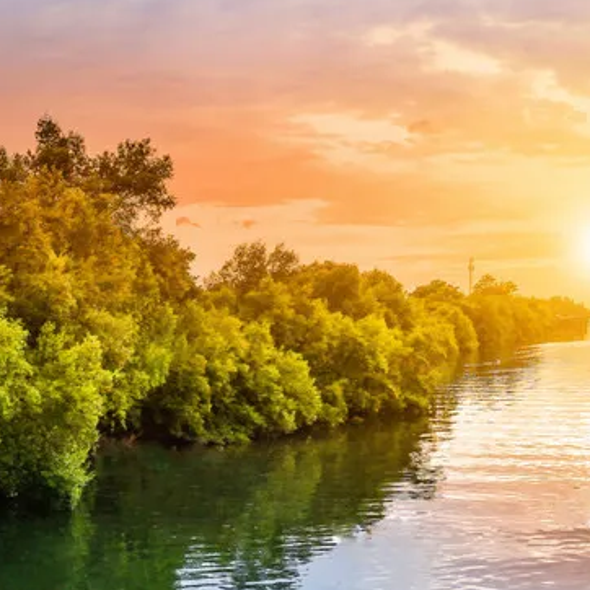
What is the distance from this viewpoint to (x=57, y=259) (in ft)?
208

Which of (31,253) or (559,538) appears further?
(31,253)

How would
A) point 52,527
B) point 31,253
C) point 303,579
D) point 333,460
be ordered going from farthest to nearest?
point 333,460
point 31,253
point 52,527
point 303,579

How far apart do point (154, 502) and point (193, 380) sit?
767 inches

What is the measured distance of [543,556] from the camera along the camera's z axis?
47.1 metres

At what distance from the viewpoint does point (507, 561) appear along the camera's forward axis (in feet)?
151

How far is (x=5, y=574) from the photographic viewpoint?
142 ft

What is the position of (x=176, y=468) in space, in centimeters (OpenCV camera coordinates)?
(-788, 1158, 7057)

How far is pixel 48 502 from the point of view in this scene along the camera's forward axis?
56.2 m

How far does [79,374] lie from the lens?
170ft

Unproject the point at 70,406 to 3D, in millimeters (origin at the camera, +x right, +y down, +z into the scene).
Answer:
(-10721, 5346, 50395)

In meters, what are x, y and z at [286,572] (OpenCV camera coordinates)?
(-0.38, 11.56, 44.27)

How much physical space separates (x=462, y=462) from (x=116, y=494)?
2488 centimetres

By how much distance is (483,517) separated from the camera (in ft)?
180

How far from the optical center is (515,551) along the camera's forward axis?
157ft

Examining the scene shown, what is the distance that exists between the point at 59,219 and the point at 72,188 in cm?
854

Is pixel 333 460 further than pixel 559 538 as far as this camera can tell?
Yes

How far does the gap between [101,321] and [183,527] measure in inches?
568

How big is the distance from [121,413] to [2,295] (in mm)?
12059

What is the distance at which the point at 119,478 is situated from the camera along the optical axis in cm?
6673

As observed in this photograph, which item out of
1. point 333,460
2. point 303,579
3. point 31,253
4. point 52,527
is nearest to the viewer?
point 303,579

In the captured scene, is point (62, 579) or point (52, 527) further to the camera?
point (52, 527)

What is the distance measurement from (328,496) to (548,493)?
12.6m
